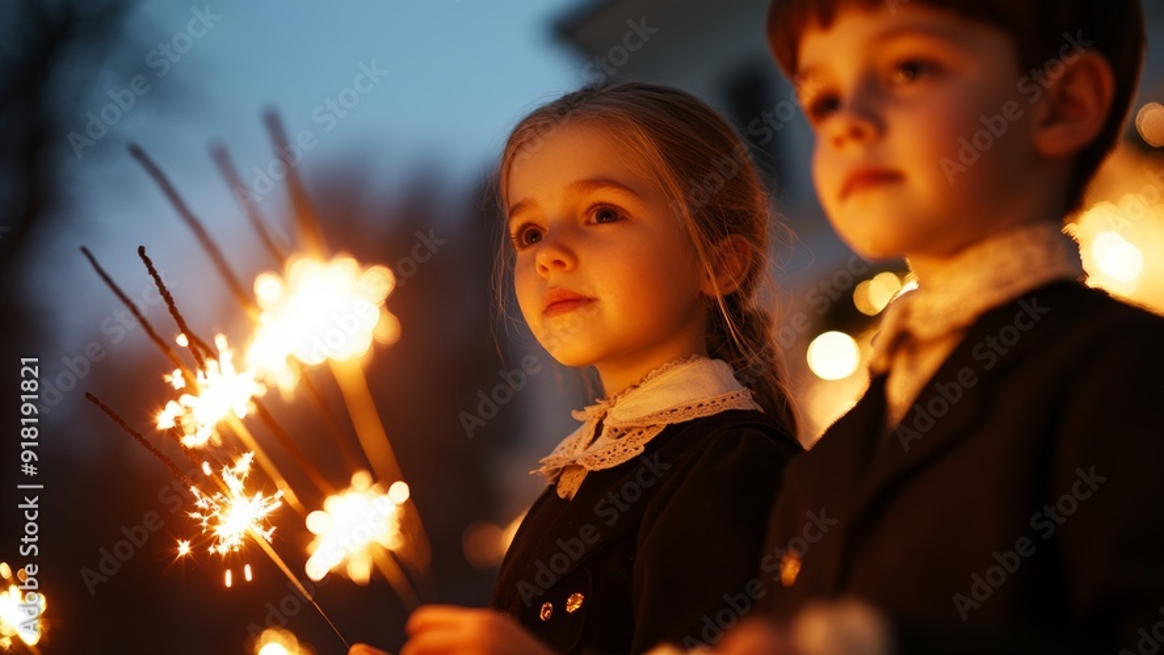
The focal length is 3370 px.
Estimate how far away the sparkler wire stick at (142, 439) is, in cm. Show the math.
Opposite edges: (88, 392), (193, 487)
Actual size ≈ 8.1 cm
Apparent size = √((193 − 88)² + (487 − 392)²) = 142 px
Depth = focal length × actual size ÷ apparent size = 3370 × 8.1 ÷ 142 = 192.2 cm
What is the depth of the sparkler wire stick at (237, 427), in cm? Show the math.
Opposite edges: (136, 249), (325, 493)
Actual size ≈ 18.3 cm
Apparent size = √((325 − 136)² + (493 − 249)²) = 309 px
Depth = focal length × actual size ÷ apparent size = 3370 × 18.3 ÷ 309 = 199.6 cm
